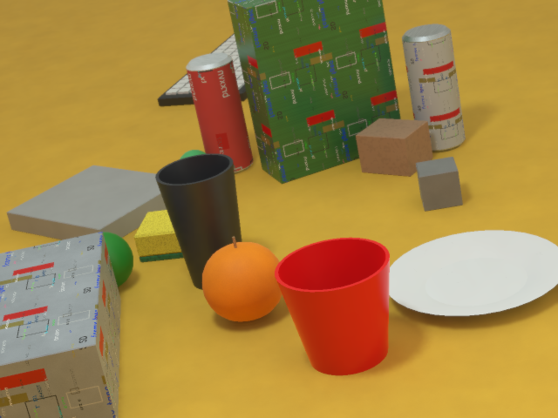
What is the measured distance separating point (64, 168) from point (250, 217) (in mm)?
353

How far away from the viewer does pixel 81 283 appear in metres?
1.037

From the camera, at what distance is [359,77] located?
1.352 m

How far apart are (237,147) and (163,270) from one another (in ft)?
0.787

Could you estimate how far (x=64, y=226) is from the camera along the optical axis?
1312 mm

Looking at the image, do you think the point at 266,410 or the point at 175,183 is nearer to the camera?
the point at 266,410

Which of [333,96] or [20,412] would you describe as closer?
[20,412]

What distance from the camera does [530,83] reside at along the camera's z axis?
1508mm

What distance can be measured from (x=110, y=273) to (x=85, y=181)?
312 mm

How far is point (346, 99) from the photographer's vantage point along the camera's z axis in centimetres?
135.4

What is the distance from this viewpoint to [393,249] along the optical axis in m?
1.154

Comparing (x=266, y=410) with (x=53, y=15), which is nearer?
(x=266, y=410)

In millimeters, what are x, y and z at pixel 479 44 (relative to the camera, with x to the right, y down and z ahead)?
(276, -227, 1691)

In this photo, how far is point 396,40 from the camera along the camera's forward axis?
178.5cm

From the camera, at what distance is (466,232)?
3.803 feet

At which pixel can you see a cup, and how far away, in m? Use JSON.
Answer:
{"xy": [200, 206], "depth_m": 1.103}

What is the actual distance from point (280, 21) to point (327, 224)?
0.228m

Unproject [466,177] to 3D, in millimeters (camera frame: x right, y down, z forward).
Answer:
(195, -33, 1279)
